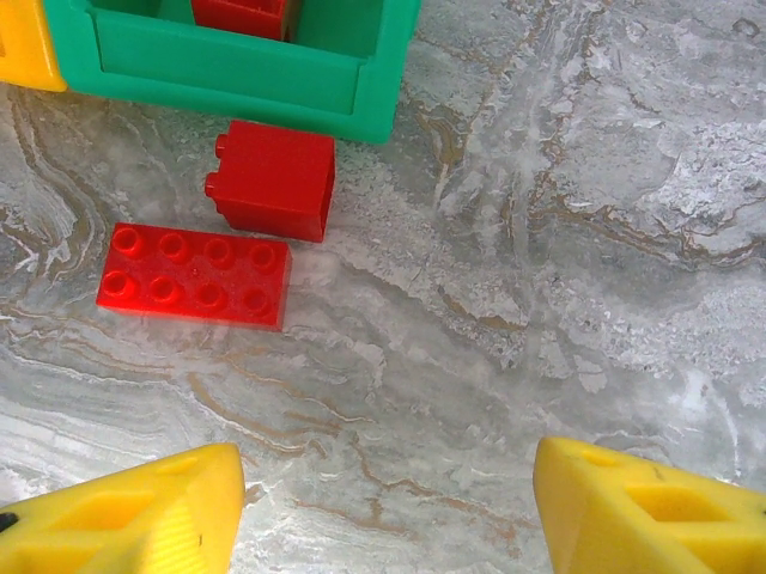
[request] What's the z-distance of the green container near 239,66 from the camera in cm? Leave out the unit.
[reply] 16.5
[request] What's the z-distance of the flat red lego near 195,275 from the camera in cm? Leave out the unit.
[reply] 16.7
[request] What's the z-distance of the small red lego near 273,179 from the camera in cm? Leave out the unit.
[reply] 16.7
[request] In the image from the wrist camera, what shift lines the gripper up on the flat red lego near 195,275 in cm? Leave out the unit. Use signs: + is right and up.
[reply] -6.8, +0.5
[request] Does the ray from the fingers go within 5 centimetres of the green container near 239,66?
[reply] No
[request] Check the wrist cam and decide if the hand goes up or down to aim at the small red lego near 273,179.
[reply] up
[request] Q: lateral offset of the small red lego near 273,179 from the end effector's fingertips. In cm, please. Leave out the unit. Use signs: + is right.
[reply] -4.0
